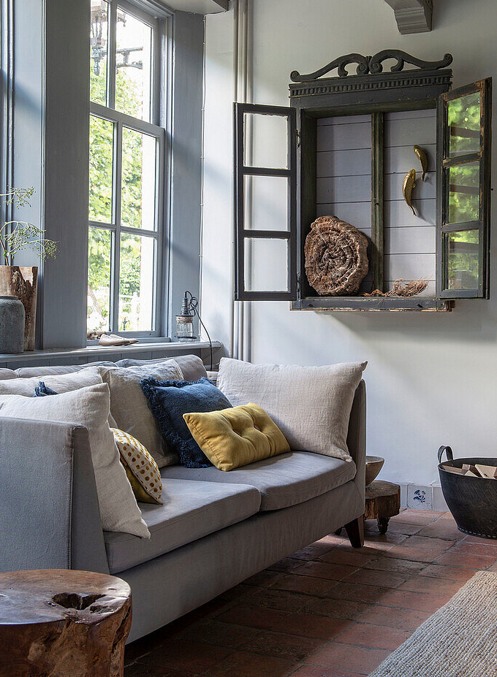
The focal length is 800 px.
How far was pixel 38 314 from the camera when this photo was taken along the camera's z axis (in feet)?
13.5

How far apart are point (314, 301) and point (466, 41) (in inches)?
71.9

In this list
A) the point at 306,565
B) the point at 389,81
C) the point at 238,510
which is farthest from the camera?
the point at 389,81

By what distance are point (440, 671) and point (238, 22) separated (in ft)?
14.5

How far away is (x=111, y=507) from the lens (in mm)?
2374

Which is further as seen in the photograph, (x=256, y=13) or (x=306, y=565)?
(x=256, y=13)

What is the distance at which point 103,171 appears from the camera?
5.07 meters

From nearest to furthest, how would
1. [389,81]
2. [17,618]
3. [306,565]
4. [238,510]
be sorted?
[17,618], [238,510], [306,565], [389,81]

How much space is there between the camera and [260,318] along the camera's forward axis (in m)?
5.52

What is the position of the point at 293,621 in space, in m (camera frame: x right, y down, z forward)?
(0.17, 1.08, 3.07)

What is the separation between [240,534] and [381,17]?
3584 mm

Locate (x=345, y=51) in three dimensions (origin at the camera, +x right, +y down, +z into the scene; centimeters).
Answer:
(63, -186, 518)

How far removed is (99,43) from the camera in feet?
16.4

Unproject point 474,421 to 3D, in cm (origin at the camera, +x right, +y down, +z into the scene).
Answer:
(137, 51, 491)

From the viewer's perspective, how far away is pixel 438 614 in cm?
312

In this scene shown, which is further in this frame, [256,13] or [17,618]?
[256,13]

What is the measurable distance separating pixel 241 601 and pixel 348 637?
21.5 inches

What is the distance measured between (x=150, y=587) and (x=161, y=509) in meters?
0.29

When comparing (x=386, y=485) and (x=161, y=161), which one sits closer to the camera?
(x=386, y=485)

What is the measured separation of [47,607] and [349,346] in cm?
374

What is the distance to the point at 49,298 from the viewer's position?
416 centimetres

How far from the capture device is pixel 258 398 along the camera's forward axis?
4065 millimetres

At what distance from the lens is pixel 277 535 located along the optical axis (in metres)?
3.24
